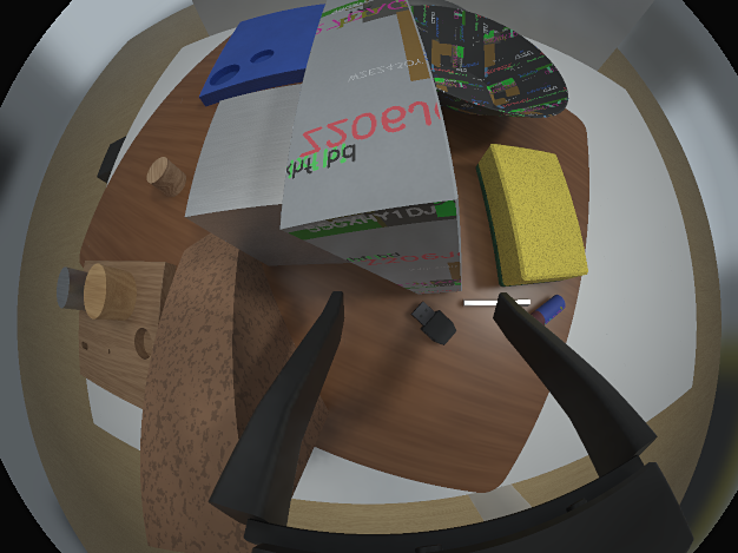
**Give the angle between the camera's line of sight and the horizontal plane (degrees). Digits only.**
81

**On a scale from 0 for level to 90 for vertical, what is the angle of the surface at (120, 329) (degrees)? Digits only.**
0

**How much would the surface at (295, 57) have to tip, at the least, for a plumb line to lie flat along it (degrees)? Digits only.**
90

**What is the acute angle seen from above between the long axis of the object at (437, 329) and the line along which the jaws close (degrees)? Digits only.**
42

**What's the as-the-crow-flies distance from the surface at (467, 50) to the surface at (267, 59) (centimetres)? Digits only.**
23

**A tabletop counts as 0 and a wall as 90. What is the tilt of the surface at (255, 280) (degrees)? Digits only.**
90

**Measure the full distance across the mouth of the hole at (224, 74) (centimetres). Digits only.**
4

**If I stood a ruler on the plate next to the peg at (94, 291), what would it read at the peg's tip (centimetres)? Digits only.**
4

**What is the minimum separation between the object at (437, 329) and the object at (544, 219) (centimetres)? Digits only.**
5

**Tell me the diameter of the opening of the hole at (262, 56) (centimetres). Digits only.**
3

